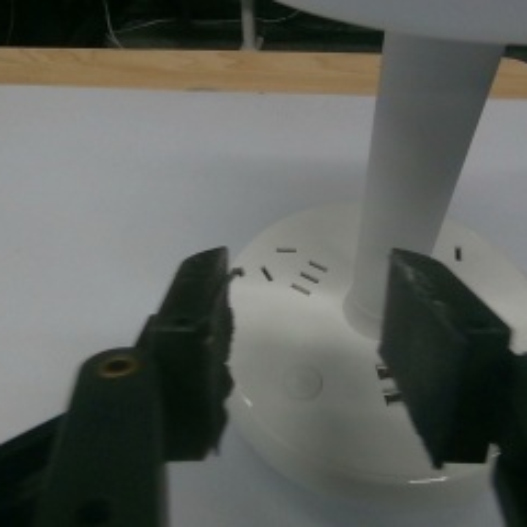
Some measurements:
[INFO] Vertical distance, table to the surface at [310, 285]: 0.03 metres
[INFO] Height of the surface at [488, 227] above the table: 0.00 metres
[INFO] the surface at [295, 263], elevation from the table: 0.03 metres
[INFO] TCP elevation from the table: 0.08 metres
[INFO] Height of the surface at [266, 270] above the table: 0.03 metres
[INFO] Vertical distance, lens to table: 0.17 metres
